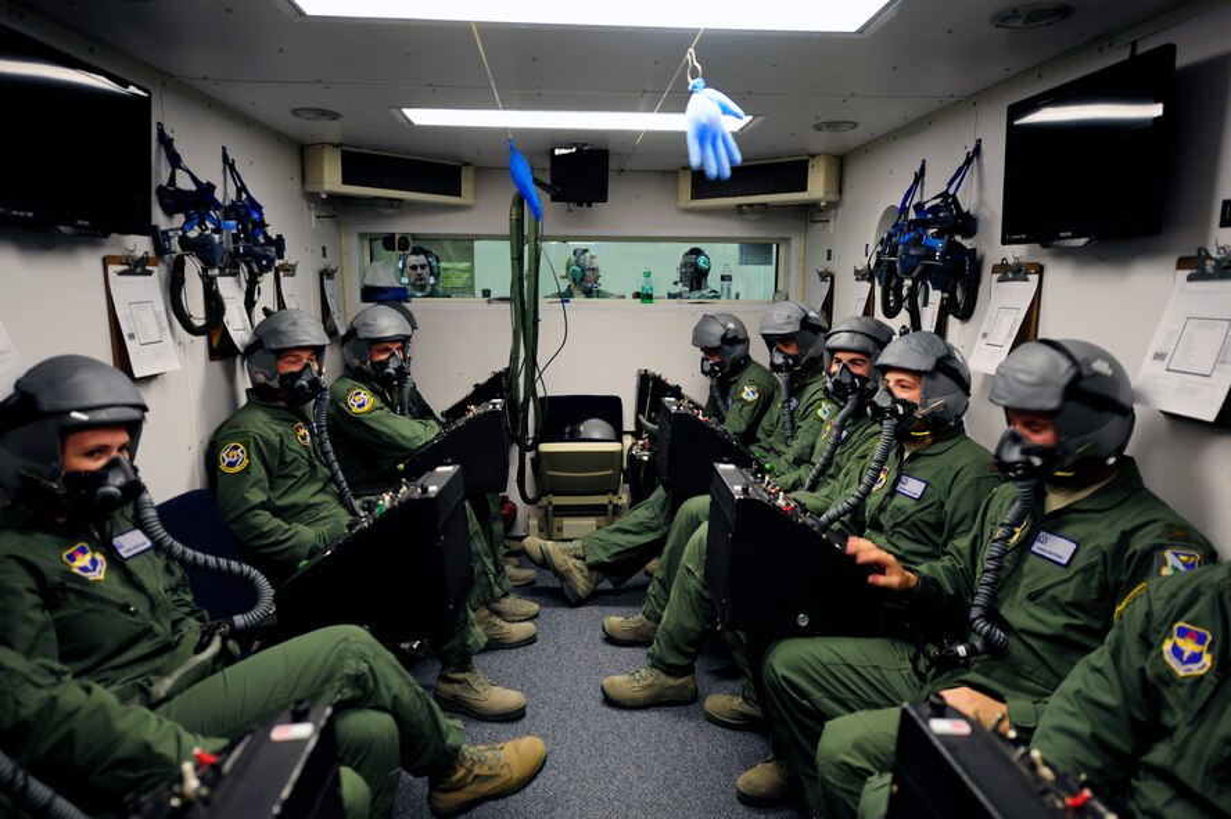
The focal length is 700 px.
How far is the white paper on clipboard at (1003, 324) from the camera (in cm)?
265.8
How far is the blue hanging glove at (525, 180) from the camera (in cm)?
284.8
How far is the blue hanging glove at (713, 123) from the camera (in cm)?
153.3
